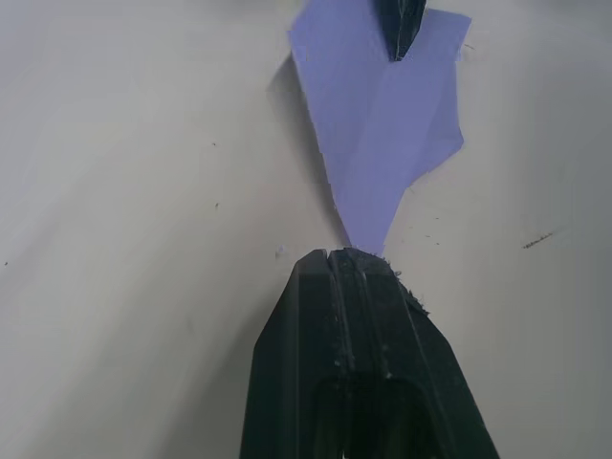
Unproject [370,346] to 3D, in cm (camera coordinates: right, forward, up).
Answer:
(1.0, 6.0, -1.9)

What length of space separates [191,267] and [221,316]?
2.2 cm

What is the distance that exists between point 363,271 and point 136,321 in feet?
0.299

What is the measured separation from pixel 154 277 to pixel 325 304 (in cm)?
9.0

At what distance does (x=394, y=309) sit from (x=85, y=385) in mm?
106

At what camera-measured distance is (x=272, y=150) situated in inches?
6.39

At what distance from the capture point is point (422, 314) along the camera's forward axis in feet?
0.220

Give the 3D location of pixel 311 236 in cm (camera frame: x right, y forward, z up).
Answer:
(0.2, 14.2, -0.3)

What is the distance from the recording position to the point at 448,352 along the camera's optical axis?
2.44 inches

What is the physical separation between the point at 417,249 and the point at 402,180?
1.22 inches

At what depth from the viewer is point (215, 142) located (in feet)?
0.542

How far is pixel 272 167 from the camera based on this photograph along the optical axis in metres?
0.158

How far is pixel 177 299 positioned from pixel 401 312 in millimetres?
91

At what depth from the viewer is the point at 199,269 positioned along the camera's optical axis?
0.451 feet

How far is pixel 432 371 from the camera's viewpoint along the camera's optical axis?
0.059 m

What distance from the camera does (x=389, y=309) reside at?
65 millimetres

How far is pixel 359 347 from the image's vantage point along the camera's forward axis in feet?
0.195

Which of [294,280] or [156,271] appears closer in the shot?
[294,280]

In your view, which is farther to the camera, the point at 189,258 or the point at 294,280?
the point at 189,258

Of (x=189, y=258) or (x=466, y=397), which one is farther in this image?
(x=189, y=258)

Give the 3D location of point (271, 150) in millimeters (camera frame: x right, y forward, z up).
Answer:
(-15, 162, 34)
